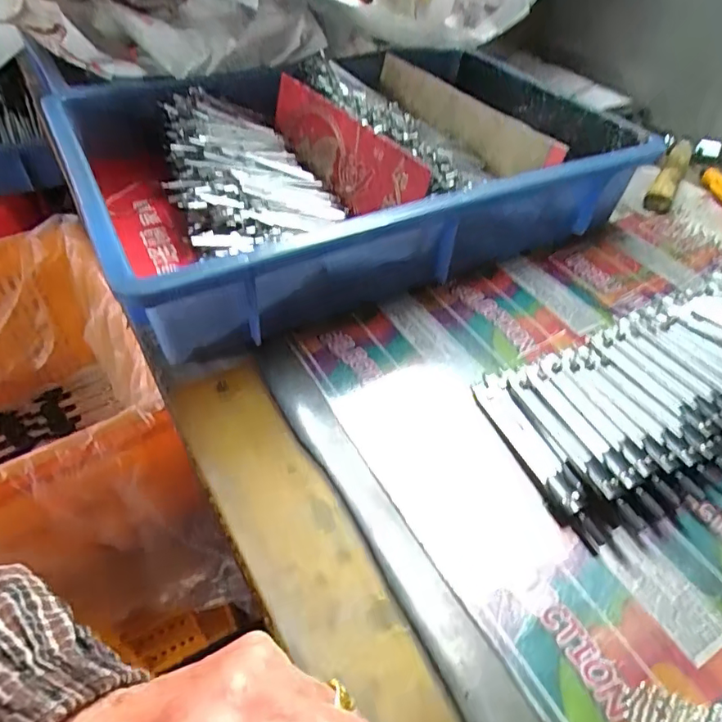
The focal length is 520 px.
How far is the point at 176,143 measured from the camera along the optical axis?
441mm

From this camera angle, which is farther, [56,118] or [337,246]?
[56,118]

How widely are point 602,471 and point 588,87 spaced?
1.719 feet

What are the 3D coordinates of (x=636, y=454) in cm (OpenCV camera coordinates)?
(14.9, 5.1, 28.1)

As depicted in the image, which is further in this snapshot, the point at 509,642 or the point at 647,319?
the point at 647,319

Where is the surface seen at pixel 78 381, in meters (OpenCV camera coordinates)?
(-0.416, 0.031, 0.766)

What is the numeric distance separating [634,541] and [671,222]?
33.6 cm

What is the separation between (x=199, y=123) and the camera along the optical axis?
0.435 meters

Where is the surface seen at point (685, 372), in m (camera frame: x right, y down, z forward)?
(0.207, 0.007, 0.331)

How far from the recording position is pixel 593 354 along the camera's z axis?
0.346m

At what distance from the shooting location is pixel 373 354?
1.136ft

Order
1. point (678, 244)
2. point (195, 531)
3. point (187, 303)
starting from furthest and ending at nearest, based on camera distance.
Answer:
point (195, 531) → point (678, 244) → point (187, 303)

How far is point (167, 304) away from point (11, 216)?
67.0 centimetres

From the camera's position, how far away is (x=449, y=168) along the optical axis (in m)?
0.371

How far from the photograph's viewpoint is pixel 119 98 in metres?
0.482

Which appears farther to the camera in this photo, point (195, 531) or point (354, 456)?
point (195, 531)

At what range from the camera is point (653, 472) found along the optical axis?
0.273 meters

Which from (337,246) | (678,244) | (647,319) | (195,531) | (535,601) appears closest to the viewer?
(535,601)

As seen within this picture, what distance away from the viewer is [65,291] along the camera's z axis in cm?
66.4

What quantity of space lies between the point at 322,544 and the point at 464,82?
527mm

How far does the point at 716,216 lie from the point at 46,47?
25.53 inches

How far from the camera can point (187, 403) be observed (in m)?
0.318

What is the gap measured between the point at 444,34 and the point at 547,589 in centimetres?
50.2
